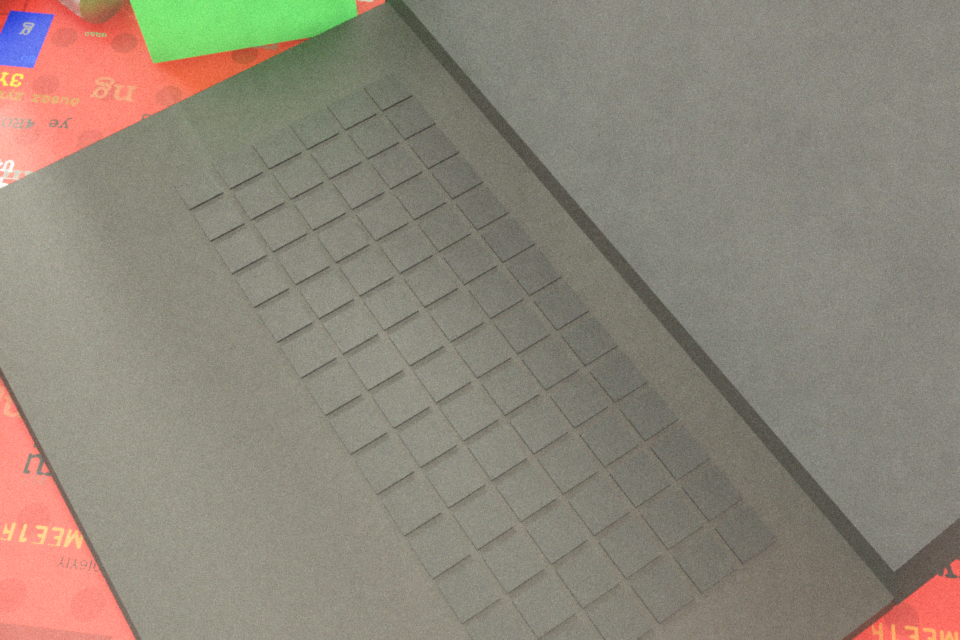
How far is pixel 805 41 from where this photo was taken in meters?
0.351

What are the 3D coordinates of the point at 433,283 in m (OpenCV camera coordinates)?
(-0.019, -0.015, 0.459)

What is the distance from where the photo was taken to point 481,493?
0.417 metres

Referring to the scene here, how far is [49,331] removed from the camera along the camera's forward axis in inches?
17.71

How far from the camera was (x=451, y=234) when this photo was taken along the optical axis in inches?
18.53

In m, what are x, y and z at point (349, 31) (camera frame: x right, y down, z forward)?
(-0.061, -0.134, 0.526)

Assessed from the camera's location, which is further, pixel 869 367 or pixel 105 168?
pixel 105 168

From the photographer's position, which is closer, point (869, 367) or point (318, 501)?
point (869, 367)

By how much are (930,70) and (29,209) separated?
35.6 centimetres

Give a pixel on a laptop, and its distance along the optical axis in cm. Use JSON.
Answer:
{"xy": [513, 327], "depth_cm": 44.9}

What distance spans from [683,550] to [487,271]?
0.136 m

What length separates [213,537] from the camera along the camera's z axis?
16.10 inches

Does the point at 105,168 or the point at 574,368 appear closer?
the point at 574,368

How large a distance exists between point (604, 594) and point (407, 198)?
184mm

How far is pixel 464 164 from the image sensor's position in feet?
1.601

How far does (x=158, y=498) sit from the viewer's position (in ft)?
1.365

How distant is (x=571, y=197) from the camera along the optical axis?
18.55 inches

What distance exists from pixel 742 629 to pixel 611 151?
0.184 metres
